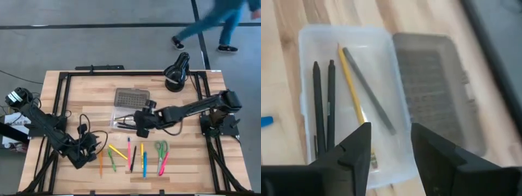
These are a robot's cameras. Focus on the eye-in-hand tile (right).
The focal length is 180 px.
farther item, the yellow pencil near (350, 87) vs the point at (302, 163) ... The yellow pencil near (350, 87).
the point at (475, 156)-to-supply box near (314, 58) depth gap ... 18.1 cm.
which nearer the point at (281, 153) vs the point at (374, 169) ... The point at (281, 153).
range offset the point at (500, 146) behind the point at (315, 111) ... 13.3 cm.
